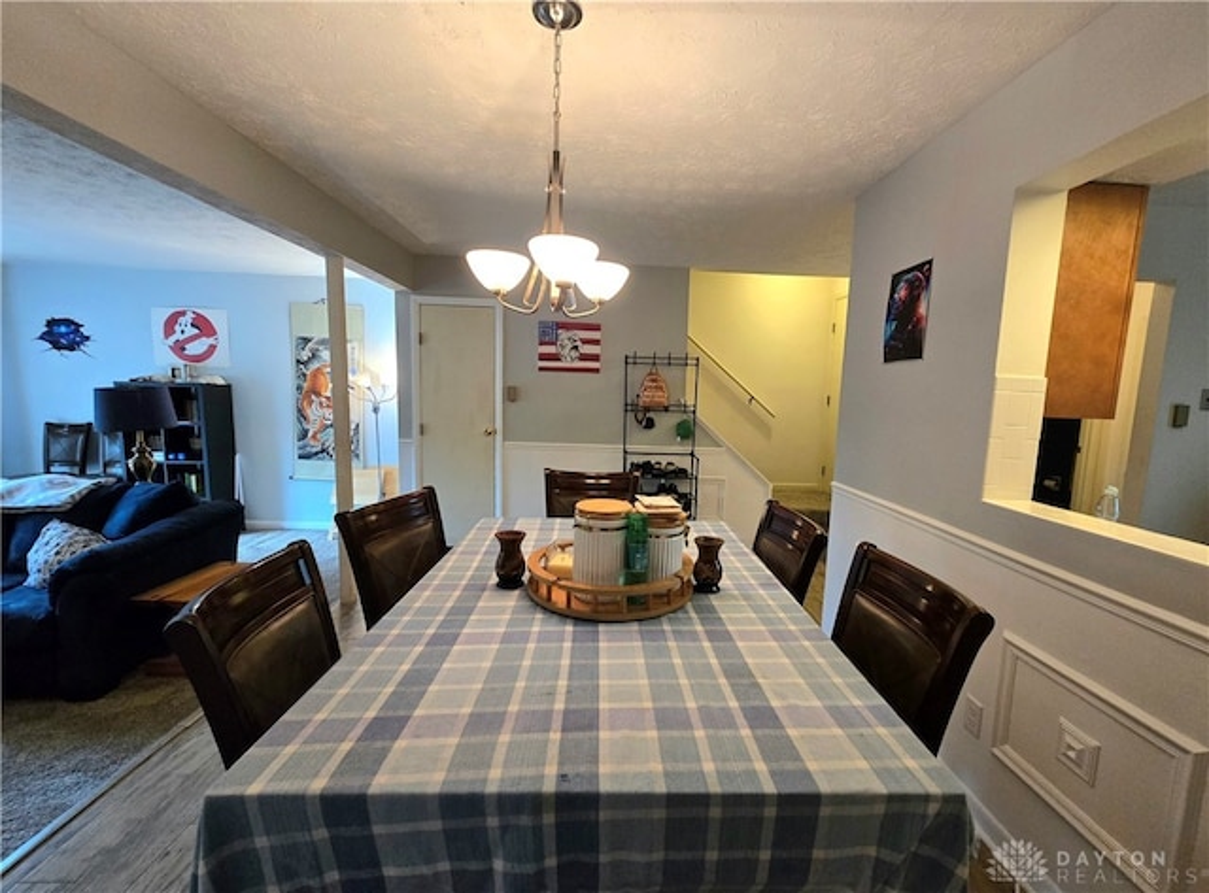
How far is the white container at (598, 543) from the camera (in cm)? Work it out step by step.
Endpoints: (604, 498), (594, 587)
Actual size: about 23.0 cm
Apparent size = sqrt((604 - 594)^2 + (587 - 498)^2) = 90 px
Focal length: about 480 px
Depth = focal length * actual size / apparent size = 480 * 23.0 / 90 = 122.7 cm
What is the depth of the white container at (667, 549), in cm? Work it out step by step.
Endpoints: (649, 516), (649, 581)
Actual size: about 17.2 cm
Apparent size = 581 - 516 = 65 px
Depth = focal length * actual size / apparent size = 480 * 17.2 / 65 = 127.0 cm
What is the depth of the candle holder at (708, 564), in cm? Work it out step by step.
Endpoints: (709, 535), (707, 593)
Actual size: about 16.2 cm
Apparent size = sqrt((709 - 707)^2 + (593 - 535)^2) = 58 px
Depth = focal length * actual size / apparent size = 480 * 16.2 / 58 = 134.1 cm
